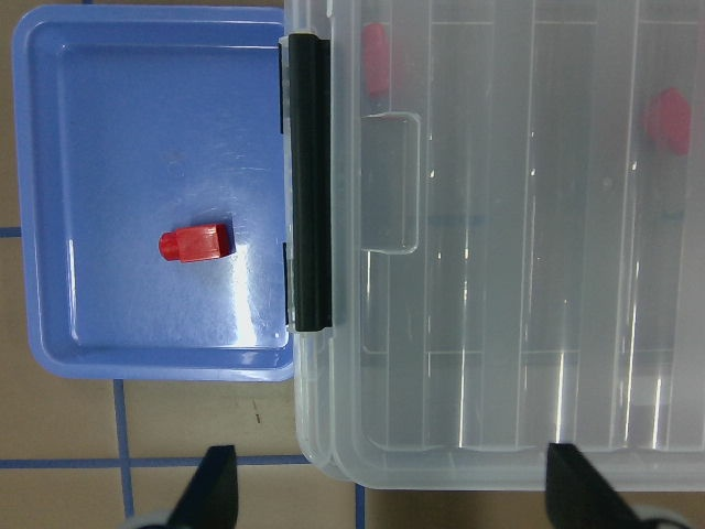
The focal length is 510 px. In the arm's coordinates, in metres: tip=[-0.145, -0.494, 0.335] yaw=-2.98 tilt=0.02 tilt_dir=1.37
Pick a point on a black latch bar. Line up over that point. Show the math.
Black latch bar: at (308, 181)
Going straight down, the gripper lands at: (370, 283)
Error right in the image ~ -0.041 m
Error up in the image ~ 0.091 m
Image right, in the arm's axes = (cos(yaw), sin(yaw)) = (cos(-2.98), sin(-2.98)) = (-0.987, -0.161)
Image up, in the arm's axes = (-sin(yaw), cos(yaw)) = (0.161, -0.987)
Move = error right * image right + error up * image up = -0.041 * (-0.987, -0.161) + 0.091 * (0.161, -0.987) = (0.055, -0.083) m
Goal = tip + move = (-0.145, -0.494) + (0.055, -0.083) = (-0.090, -0.577) m
Length of the move = sqrt(0.055**2 + (-0.083)**2) = 0.100 m
Lined up to begin with (within 0.02 m)? 0.100 >= 0.02, so no
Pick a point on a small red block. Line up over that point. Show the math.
Small red block: at (197, 243)
Going straight down, the gripper lands at: (370, 283)
Error right in the image ~ -0.155 m
Error up in the image ~ 0.043 m
Image right, in the arm's axes = (cos(yaw), sin(yaw)) = (cos(-2.98), sin(-2.98)) = (-0.987, -0.161)
Image up, in the arm's axes = (-sin(yaw), cos(yaw)) = (0.161, -0.987)
Move = error right * image right + error up * image up = -0.155 * (-0.987, -0.161) + 0.043 * (0.161, -0.987) = (0.160, -0.017) m
Goal = tip + move = (-0.145, -0.494) + (0.160, -0.017) = (0.015, -0.511) m
Length of the move = sqrt(0.160**2 + (-0.017)**2) = 0.161 m
Lined up to begin with (within 0.02 m)? 0.161 >= 0.02, so no
